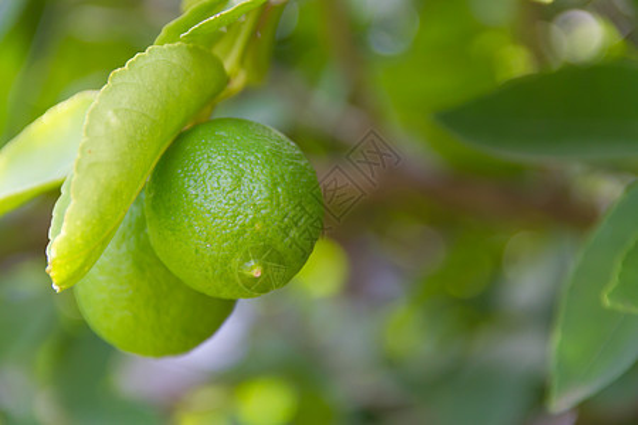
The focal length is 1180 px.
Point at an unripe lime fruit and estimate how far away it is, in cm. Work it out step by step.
Location: (234, 208)
Endpoints: (207, 122), (261, 293)
Size in the image = √((261 - 207)² + (293 - 122)²) = 179 px
Physical size ≈ 4.3 cm
Depth = focal length · physical size / size in the image = 1180 · 4.3 / 179 = 28.3 cm
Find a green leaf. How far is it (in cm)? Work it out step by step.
Location: (126, 146)
Endpoints: (53, 279), (186, 44)
Size in the image = √((186 - 53)² + (279 - 44)²) = 270 px
Physical size ≈ 5.9 cm
Depth = focal length · physical size / size in the image = 1180 · 5.9 / 270 = 25.8 cm
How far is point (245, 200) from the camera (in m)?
0.28
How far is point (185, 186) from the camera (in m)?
0.28
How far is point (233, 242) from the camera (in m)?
0.28
